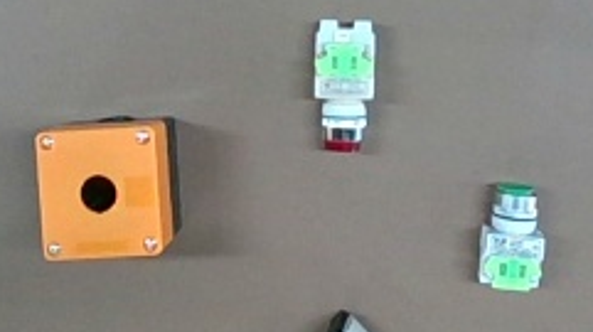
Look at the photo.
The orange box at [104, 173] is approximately 79 millimeters in width.
